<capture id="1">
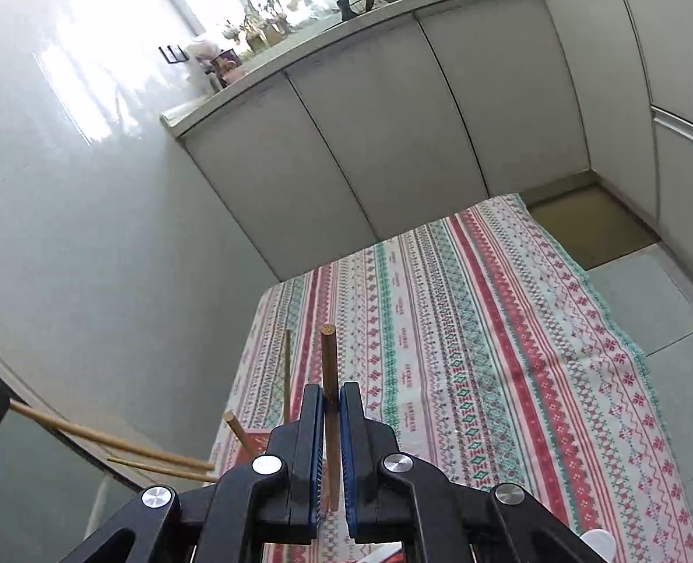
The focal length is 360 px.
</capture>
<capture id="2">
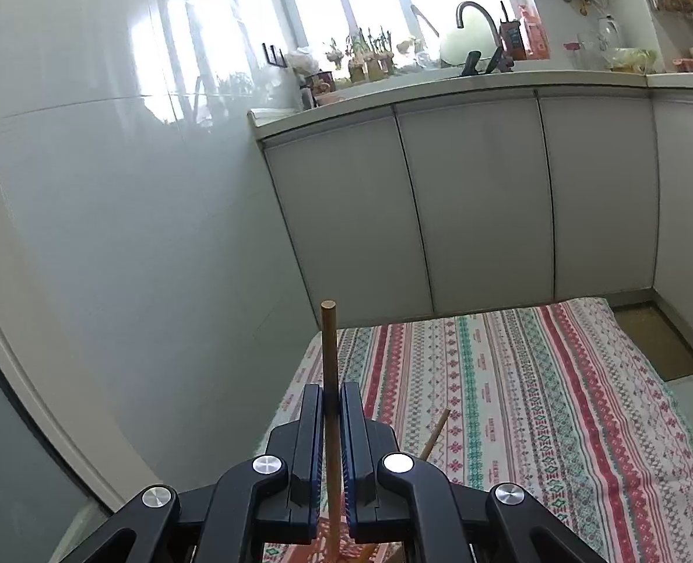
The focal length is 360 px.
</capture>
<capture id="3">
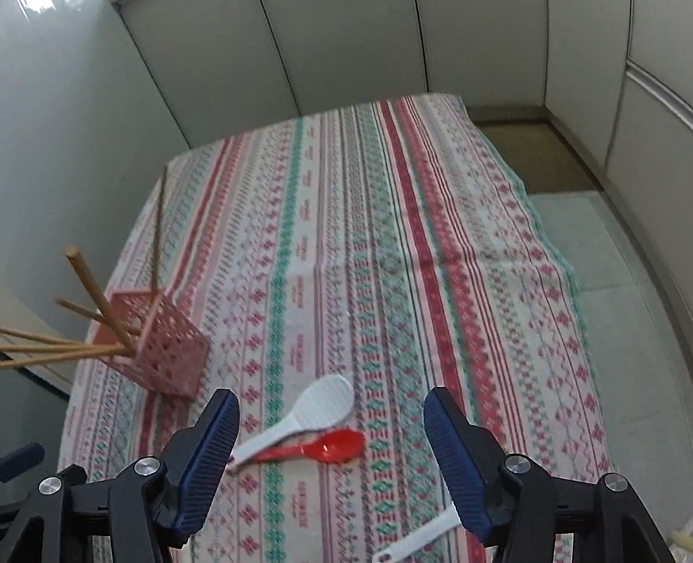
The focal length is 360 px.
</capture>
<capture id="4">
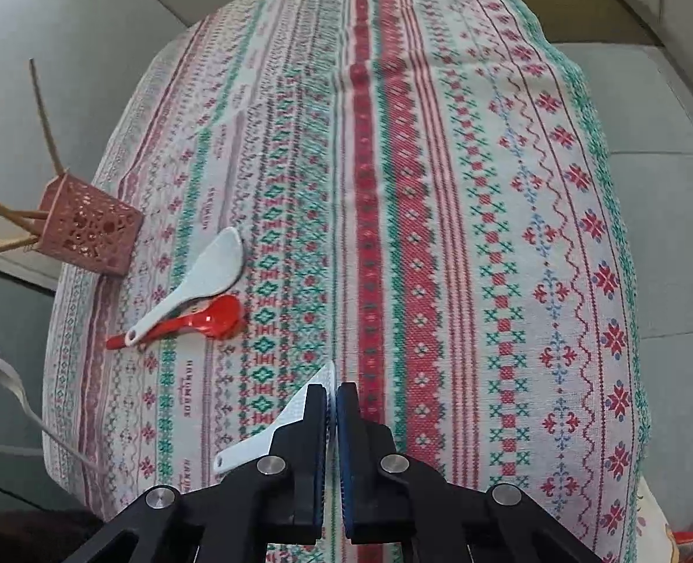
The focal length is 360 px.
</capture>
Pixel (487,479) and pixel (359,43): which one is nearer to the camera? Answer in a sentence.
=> Between pixel (487,479) and pixel (359,43), the lens is nearest to pixel (487,479).
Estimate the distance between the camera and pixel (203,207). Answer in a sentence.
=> Seen from the camera, pixel (203,207) lies at a depth of 28.2 centimeters.
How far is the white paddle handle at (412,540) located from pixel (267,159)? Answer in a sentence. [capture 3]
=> In the real scene, the white paddle handle at (412,540) and pixel (267,159) are separated by 57.4 centimeters, point to point.
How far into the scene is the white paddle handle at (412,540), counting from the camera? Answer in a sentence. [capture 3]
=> The white paddle handle at (412,540) is at a depth of 22.1 centimeters.
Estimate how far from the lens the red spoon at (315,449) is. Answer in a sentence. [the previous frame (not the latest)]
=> From where the picture was taken, the red spoon at (315,449) is about 28.0 centimeters away.
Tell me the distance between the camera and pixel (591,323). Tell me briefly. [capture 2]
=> Pixel (591,323) appears at a camera distance of 53.2 centimeters.
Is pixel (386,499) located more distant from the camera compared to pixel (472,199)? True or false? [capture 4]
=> False.
